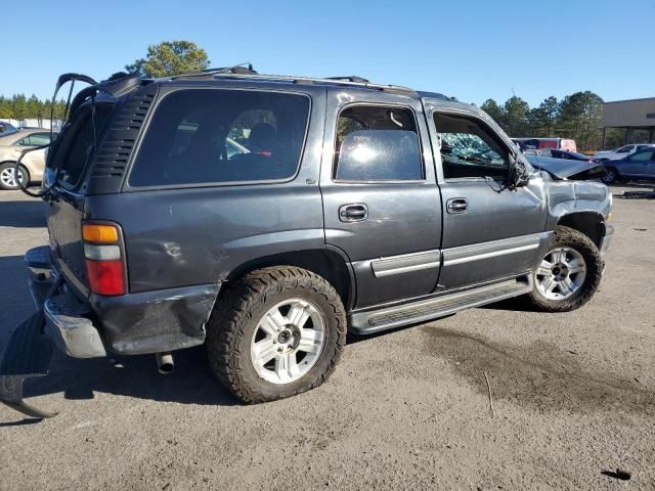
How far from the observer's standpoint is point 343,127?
3461mm

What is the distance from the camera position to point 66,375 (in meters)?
3.53

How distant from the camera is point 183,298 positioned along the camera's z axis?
2.80 m

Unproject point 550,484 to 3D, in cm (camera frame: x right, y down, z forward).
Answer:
(106, 114, 247)

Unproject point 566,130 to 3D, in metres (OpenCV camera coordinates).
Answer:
(27.64, -13.32, 59.91)

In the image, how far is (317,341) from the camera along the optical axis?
129 inches

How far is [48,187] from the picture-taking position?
3.53 meters

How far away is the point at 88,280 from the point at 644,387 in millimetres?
3510

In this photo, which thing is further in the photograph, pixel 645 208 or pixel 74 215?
pixel 645 208

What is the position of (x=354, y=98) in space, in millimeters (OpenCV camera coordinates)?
(180, -973, 3432)

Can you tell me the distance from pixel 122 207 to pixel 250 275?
2.64 ft

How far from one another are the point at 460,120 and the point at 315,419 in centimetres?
263

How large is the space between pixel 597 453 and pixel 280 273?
77.0 inches

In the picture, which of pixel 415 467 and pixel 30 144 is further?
pixel 30 144

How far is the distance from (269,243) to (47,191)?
168cm

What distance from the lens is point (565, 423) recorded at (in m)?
2.99

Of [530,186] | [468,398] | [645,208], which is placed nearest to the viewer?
[468,398]

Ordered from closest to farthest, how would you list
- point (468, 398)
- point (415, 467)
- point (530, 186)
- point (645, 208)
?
point (415, 467), point (468, 398), point (530, 186), point (645, 208)

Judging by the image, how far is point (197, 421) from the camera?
2.98 metres

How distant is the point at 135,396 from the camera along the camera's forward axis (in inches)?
129

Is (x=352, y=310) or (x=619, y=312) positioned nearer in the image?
(x=352, y=310)

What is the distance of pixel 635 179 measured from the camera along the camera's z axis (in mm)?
19766

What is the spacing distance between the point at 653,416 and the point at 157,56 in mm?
60556
